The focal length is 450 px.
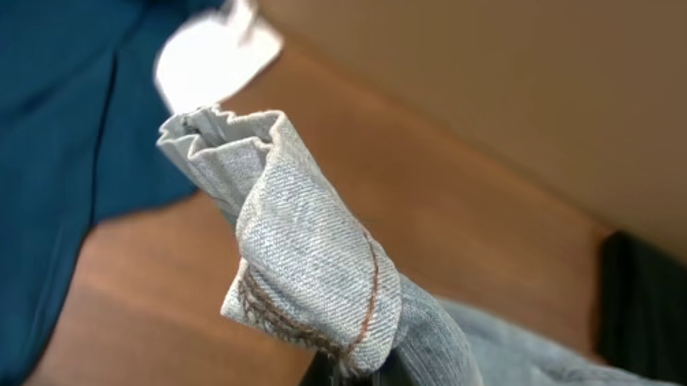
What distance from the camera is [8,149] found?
0.384 m

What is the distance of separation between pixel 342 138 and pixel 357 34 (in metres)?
0.128

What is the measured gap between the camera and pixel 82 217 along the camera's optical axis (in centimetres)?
40.2

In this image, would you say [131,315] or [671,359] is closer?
[131,315]

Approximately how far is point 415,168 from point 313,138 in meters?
0.146

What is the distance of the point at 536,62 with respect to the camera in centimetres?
50.2

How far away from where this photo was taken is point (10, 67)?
423mm

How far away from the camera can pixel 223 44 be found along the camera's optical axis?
0.520 m

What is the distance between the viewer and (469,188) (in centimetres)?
62.4

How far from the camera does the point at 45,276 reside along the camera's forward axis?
37.6 centimetres

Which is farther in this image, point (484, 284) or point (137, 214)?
point (484, 284)

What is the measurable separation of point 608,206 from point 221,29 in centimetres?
61.6

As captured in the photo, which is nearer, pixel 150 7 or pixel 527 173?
pixel 150 7

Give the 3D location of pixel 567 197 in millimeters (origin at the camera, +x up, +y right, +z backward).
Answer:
(-7, 358, -691)

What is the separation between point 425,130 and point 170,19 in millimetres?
351

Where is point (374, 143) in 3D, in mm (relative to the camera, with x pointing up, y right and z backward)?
(64, 42, -589)

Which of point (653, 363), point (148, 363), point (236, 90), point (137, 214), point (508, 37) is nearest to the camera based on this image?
point (148, 363)

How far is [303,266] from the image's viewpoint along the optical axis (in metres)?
0.090

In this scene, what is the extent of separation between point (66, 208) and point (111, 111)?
0.105 meters

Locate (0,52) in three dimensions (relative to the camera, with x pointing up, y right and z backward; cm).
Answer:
(13.1, -32.0, -42.9)

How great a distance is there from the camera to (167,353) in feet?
1.305

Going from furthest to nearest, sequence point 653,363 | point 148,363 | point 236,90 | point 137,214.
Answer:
point 653,363 → point 236,90 → point 137,214 → point 148,363

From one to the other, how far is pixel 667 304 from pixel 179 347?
669 millimetres
